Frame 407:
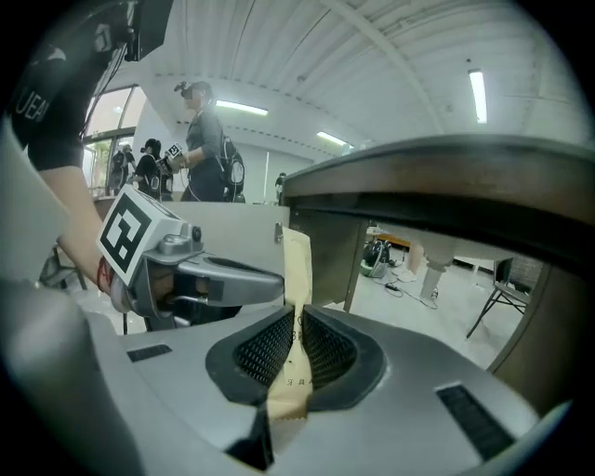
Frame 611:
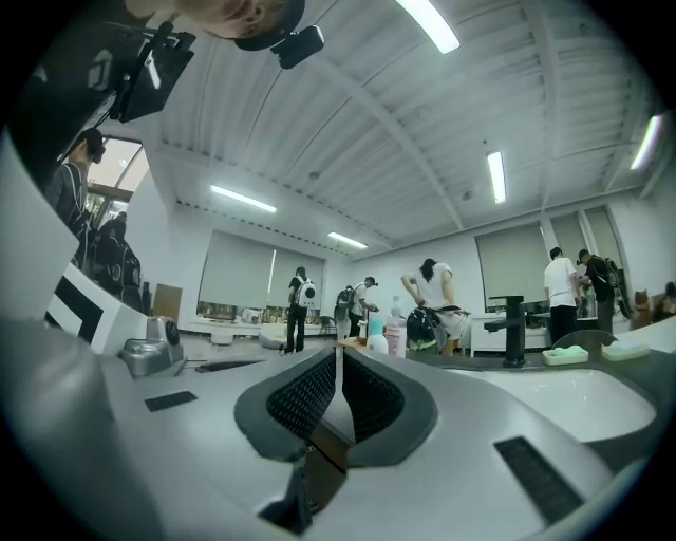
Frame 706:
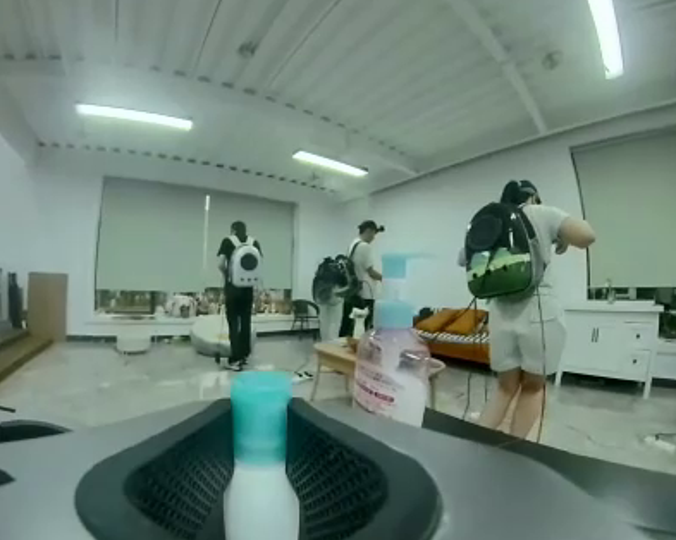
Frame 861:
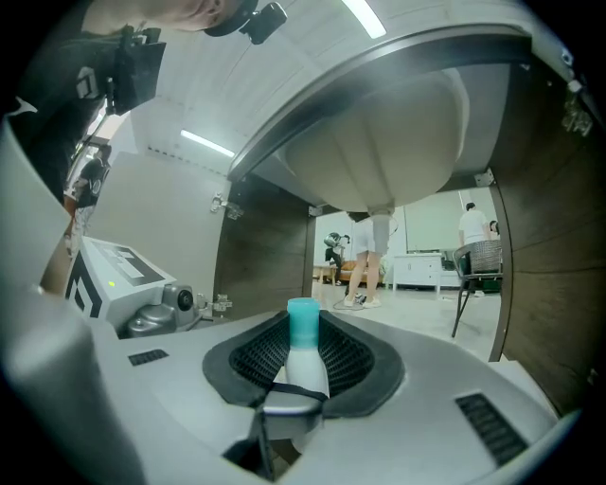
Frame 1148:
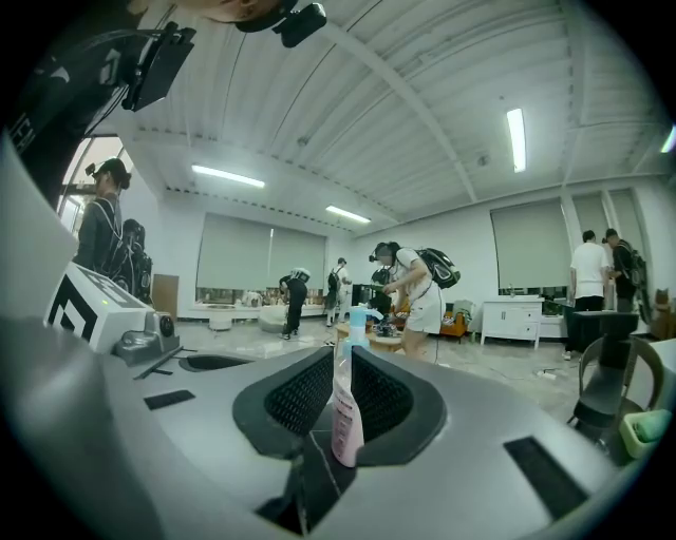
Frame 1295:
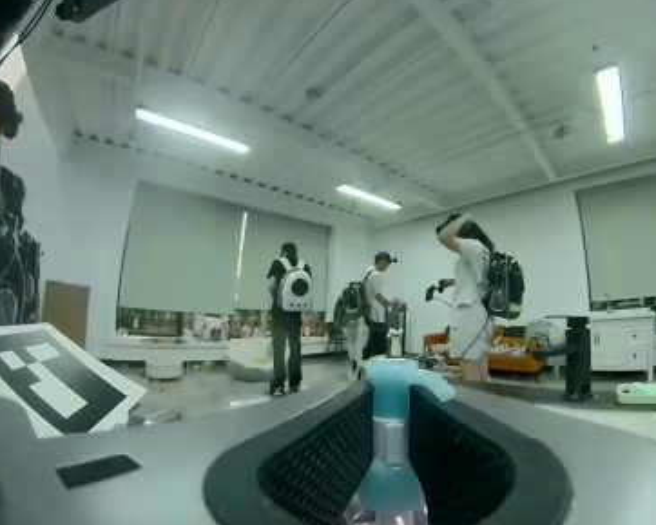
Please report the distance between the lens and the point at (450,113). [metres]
2.34 m, roughly.

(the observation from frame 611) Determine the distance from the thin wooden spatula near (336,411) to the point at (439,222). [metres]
~4.08 m

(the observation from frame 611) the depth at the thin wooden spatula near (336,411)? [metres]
Estimated at 0.19 m.

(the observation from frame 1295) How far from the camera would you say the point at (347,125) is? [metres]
It's about 2.81 m away.

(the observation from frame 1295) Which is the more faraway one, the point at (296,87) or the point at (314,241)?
The point at (314,241).

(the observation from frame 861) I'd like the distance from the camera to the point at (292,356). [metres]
The point at (292,356) sits about 0.09 m away.

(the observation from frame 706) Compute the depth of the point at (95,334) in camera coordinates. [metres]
The depth is 2.57 m.

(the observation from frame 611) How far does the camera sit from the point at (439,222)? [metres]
It's 3.28 m away.

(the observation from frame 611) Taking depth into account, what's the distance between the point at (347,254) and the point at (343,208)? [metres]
Looks like 2.82 m.

